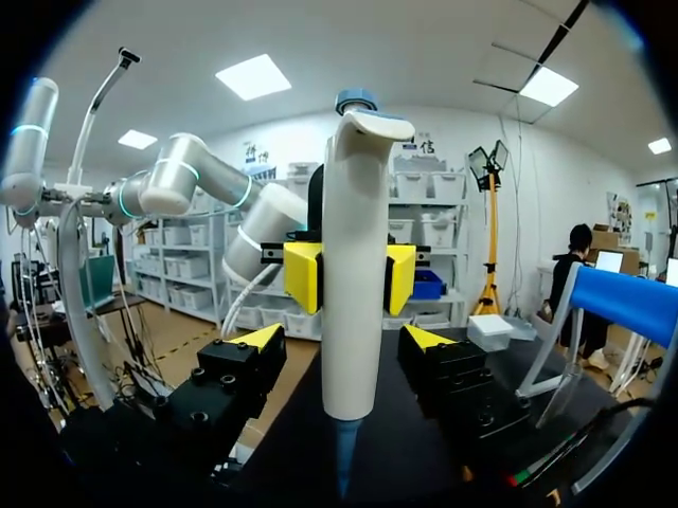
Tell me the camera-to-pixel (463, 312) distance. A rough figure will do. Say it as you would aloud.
one hundred seventy-three centimetres

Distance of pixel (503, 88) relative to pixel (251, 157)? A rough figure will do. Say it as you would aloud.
three hundred seventeen centimetres

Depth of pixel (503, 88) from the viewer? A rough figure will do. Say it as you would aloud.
one hundred forty-four centimetres

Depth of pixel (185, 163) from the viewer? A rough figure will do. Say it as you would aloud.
thirty-seven centimetres

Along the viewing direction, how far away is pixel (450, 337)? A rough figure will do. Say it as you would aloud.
fifty-nine centimetres

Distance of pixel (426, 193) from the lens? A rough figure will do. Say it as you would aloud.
one hundred eighty-two centimetres

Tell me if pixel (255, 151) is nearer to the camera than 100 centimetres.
no

